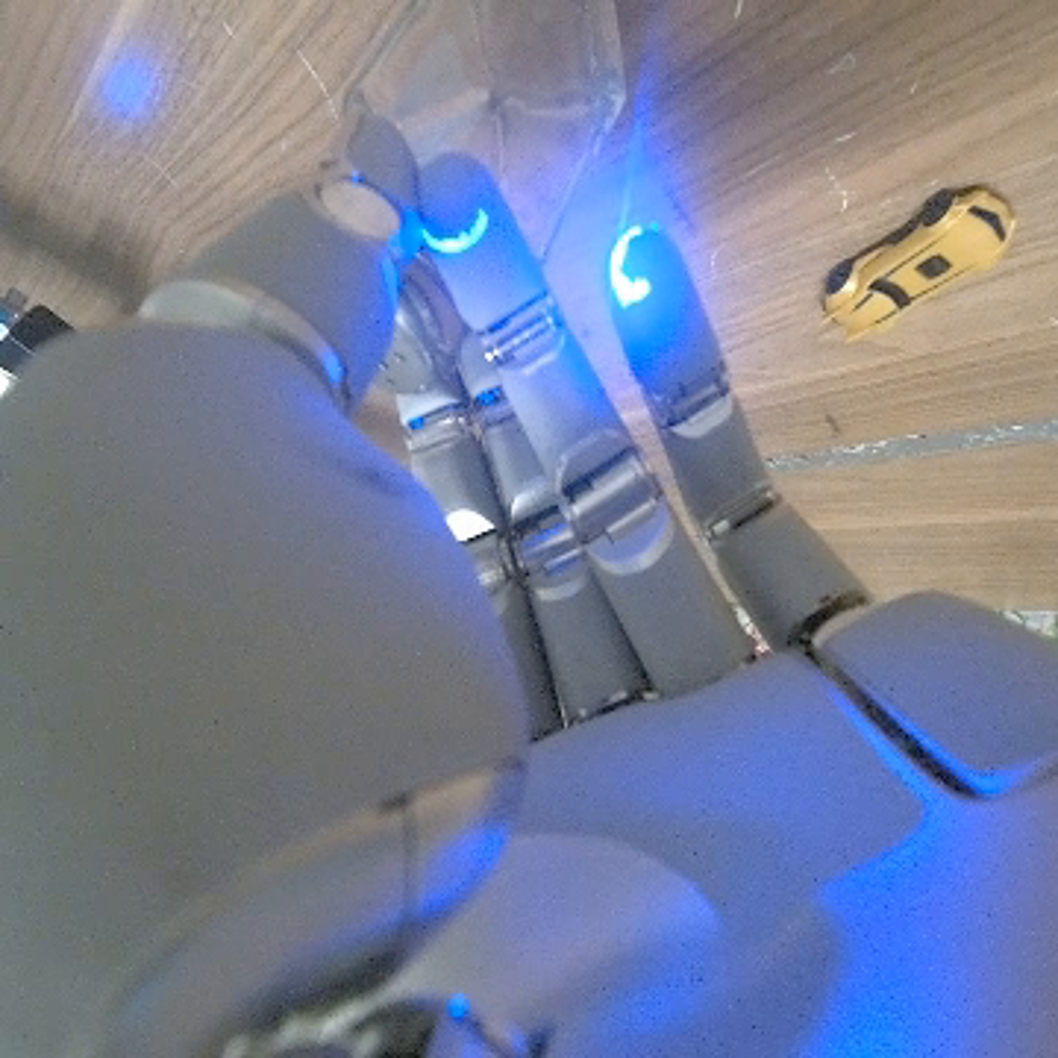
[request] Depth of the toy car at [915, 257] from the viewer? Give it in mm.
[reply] 241 mm.
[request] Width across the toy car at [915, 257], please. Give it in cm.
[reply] Probably around 2.7 cm.
